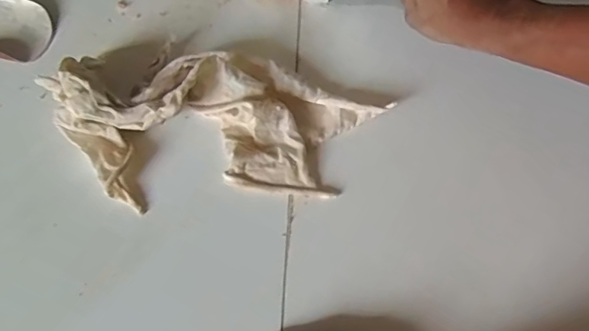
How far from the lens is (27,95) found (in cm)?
53.1

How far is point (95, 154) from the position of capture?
1.571 feet

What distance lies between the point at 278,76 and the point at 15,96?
0.900 feet

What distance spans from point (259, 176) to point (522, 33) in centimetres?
26.2

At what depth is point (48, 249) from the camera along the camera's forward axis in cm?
47.8

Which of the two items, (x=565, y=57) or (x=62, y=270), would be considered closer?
(x=565, y=57)

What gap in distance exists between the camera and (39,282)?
1.534 ft

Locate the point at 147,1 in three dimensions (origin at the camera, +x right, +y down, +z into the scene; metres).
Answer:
(-0.168, -0.188, 0.584)

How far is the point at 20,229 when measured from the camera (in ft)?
1.574

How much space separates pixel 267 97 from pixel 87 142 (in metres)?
0.177

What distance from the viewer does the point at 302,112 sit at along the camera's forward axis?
51.5cm

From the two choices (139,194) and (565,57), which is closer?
(565,57)

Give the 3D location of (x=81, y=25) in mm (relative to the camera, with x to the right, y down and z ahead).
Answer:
(-238, -157, 571)

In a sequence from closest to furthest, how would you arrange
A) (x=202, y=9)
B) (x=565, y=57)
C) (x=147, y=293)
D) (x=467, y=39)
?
(x=565, y=57) → (x=467, y=39) → (x=147, y=293) → (x=202, y=9)

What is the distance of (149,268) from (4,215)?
14.3cm

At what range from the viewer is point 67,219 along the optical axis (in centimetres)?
48.8

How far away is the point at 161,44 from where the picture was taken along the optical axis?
54.9cm

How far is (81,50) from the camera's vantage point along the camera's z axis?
0.557m

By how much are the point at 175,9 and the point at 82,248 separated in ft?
0.924

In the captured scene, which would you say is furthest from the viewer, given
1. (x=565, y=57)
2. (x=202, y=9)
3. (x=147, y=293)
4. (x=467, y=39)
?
(x=202, y=9)

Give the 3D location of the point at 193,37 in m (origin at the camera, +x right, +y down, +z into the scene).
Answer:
(-0.111, -0.142, 0.563)

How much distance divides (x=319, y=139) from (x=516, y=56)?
0.632 feet
